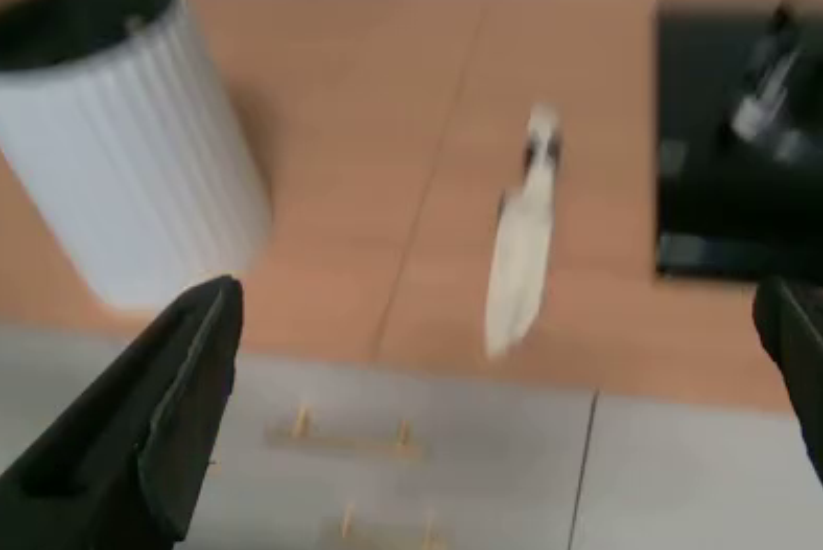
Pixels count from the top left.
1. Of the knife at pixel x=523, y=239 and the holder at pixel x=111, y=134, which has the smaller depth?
holder
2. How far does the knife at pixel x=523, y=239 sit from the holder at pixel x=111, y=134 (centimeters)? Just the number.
27.8
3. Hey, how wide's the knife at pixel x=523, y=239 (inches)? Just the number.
1.6
